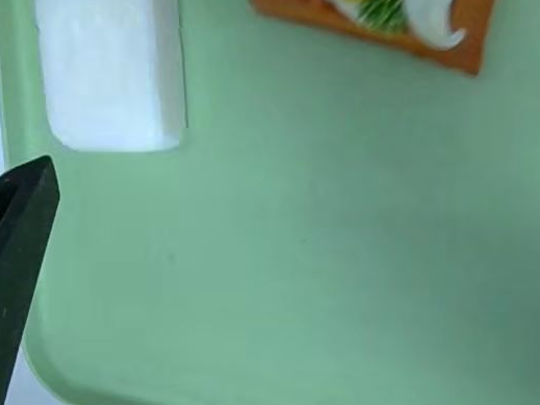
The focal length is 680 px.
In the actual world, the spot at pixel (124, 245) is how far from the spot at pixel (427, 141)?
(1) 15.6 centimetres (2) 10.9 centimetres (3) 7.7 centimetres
1
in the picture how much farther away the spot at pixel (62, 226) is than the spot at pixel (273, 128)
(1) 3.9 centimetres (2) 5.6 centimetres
2
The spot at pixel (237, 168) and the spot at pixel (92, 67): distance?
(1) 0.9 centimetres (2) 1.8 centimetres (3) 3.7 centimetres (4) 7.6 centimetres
4
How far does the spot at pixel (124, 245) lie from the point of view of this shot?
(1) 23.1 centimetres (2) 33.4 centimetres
2
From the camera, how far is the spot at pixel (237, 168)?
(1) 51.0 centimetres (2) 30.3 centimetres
2
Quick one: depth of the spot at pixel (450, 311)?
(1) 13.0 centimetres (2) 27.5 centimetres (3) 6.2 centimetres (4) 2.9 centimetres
2
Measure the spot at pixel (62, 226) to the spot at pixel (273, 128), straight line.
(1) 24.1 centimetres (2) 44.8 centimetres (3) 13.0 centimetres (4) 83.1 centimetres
3
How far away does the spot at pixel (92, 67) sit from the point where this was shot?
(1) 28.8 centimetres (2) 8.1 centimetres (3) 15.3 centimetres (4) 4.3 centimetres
1
